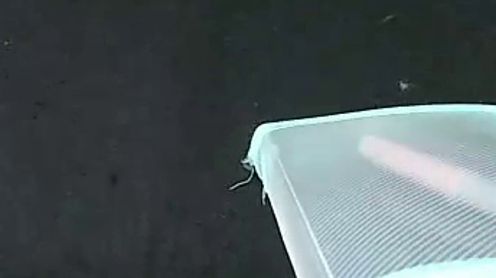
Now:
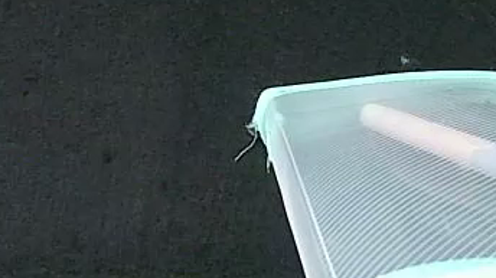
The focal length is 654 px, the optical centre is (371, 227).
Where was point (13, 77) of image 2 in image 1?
[23, 102]
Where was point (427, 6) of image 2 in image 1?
[424, 33]
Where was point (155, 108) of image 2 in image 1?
[159, 132]
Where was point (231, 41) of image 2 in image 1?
[234, 67]
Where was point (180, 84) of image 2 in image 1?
[185, 109]
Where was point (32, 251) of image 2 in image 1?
[39, 271]
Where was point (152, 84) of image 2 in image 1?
[157, 109]
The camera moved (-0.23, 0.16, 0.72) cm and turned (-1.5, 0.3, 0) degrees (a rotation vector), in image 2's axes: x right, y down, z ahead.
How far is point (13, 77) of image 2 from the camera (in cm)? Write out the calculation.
In image 1: (23, 102)
Lens distortion: small
Corrected for the turn = (23, 102) rotated by (1.5, -0.3, 0) degrees = (17, 84)
Shift in y = 84 - 77 = 7 px, too small to triangulate
Estimated depth: about 30.7 cm
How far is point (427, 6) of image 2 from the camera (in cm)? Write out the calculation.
In image 1: (424, 33)
Lens distortion: small
Corrected for the turn = (424, 33) rotated by (1.5, -0.3, 0) degrees = (421, 14)
Shift in y = 14 - 6 = 8 px, too small to triangulate
Estimated depth: about 32.2 cm
